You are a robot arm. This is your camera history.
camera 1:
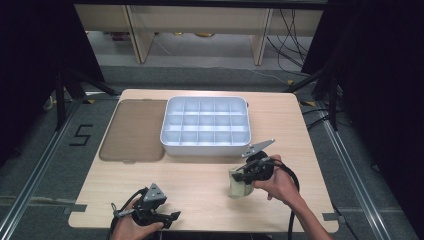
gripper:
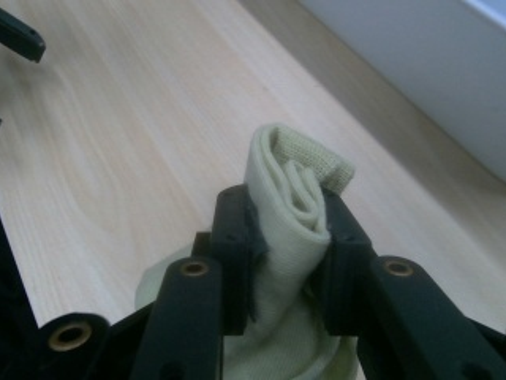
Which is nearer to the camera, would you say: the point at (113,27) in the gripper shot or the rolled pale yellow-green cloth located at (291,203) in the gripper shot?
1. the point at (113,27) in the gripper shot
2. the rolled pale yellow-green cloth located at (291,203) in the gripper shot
2
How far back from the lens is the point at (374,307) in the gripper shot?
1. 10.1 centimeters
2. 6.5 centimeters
2
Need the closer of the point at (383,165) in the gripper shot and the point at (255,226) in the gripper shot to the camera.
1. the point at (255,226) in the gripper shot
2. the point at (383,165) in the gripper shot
1
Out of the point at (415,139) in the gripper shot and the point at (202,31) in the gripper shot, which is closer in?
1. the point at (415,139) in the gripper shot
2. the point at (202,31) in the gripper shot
1
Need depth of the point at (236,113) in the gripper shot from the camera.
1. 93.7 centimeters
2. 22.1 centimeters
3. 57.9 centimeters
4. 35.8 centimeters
2
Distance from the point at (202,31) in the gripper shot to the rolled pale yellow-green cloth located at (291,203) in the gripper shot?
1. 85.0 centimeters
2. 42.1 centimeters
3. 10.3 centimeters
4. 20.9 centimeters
4
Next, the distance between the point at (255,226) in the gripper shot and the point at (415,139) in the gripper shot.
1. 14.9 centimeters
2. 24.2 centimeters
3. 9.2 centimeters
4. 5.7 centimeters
1
